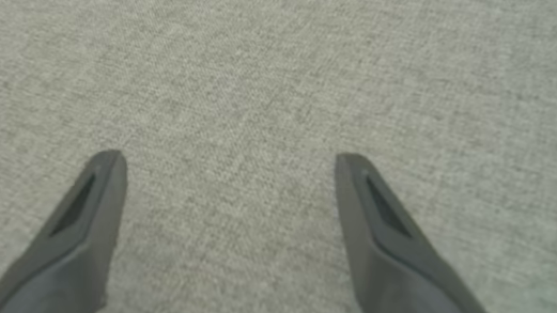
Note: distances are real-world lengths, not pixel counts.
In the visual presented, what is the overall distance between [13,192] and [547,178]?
119 mm

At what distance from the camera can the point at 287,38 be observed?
0.15 m

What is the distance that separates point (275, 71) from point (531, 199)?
0.07 metres

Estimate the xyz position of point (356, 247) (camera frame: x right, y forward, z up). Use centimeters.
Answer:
(1.3, 9.2, -1.5)

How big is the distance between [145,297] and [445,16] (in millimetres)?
118

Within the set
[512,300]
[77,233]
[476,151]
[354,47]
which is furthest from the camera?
[354,47]

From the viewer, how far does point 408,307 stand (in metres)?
0.08

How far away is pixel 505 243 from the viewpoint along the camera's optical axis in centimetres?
10.9

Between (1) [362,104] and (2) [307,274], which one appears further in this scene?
(1) [362,104]

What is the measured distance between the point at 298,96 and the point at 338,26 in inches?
1.32

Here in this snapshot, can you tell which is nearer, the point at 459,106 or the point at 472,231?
the point at 472,231

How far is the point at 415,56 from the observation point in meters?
0.15

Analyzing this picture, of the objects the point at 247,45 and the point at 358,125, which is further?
the point at 247,45

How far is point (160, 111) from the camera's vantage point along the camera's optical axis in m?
0.14

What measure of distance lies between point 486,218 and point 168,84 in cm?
8.3

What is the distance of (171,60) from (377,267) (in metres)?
0.09

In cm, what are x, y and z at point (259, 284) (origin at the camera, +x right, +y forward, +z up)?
(-0.4, 10.3, -2.4)

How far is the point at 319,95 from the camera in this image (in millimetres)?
138

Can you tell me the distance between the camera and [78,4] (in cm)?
17.2

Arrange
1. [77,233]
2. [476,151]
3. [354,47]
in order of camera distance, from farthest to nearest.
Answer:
[354,47]
[476,151]
[77,233]

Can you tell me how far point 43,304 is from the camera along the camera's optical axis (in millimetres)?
70

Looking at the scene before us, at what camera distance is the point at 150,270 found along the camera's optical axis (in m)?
0.10

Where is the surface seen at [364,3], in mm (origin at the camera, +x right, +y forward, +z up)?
(27, 167, 48)
